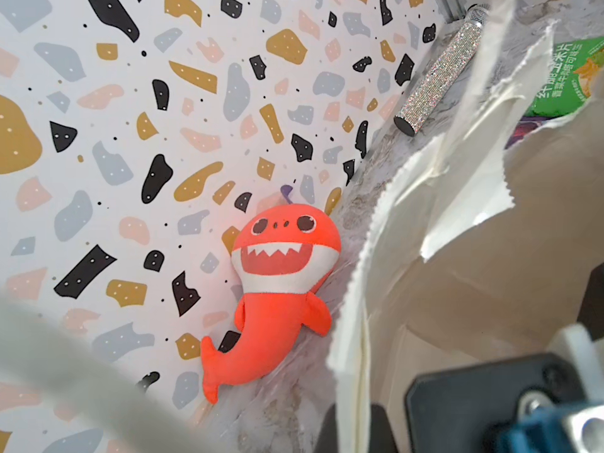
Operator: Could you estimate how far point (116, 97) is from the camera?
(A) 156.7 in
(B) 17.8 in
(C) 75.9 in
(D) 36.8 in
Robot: (B) 17.8 in
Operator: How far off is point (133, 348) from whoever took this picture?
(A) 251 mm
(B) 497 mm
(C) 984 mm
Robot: (B) 497 mm
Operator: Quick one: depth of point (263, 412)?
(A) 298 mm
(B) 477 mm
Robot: (B) 477 mm
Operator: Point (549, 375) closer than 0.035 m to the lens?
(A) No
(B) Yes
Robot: (A) No
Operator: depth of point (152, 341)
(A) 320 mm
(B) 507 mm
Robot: (B) 507 mm
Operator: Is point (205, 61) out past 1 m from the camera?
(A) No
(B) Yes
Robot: (A) No
